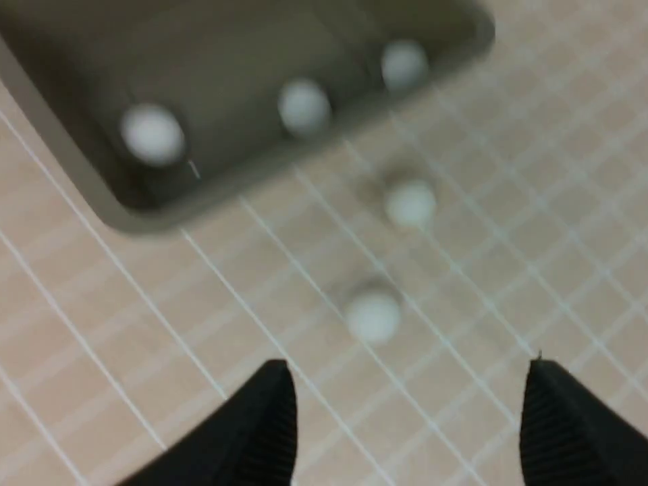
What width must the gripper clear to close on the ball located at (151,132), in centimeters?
Around 3.7 cm, I'd say.
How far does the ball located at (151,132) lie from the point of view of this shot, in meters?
I'd say 0.413 m.
